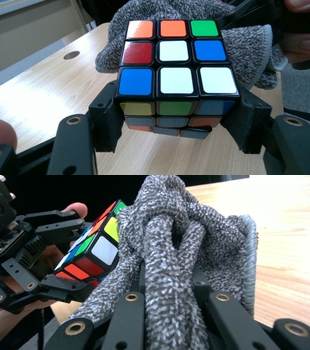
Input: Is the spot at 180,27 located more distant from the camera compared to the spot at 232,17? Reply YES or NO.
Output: NO
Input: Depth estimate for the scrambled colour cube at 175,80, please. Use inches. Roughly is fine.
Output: 3 in
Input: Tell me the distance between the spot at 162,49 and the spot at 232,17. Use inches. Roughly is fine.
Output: 3 in
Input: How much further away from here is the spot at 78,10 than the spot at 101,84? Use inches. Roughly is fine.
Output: 52 in
